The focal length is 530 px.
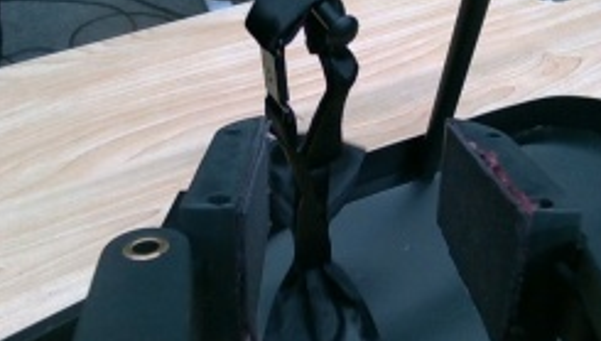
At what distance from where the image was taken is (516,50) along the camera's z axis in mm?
402

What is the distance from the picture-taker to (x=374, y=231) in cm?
30.9

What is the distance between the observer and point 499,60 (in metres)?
0.40

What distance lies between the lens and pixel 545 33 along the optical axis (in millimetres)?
413

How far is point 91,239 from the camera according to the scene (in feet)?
1.02

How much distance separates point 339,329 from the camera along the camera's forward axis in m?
0.22

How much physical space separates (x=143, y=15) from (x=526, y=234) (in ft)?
4.80

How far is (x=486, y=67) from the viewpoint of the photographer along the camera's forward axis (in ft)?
1.28

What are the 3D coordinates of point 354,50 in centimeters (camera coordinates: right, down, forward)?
(4.2, -9.3, 40.4)

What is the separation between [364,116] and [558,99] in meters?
0.12

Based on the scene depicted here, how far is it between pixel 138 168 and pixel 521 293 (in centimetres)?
29.8

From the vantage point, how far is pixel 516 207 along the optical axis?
0.07 meters

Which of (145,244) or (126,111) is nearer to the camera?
(145,244)

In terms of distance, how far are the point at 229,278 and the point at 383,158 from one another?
0.803ft

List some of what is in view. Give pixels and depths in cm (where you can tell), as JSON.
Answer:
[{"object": "strap", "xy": [300, 133]}, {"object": "small pouch", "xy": [312, 310], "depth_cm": 22.0}]

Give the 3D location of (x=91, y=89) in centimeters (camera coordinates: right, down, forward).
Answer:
(-15.2, -5.9, 38.3)

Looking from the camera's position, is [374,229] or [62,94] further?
[62,94]

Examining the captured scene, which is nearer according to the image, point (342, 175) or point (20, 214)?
point (342, 175)
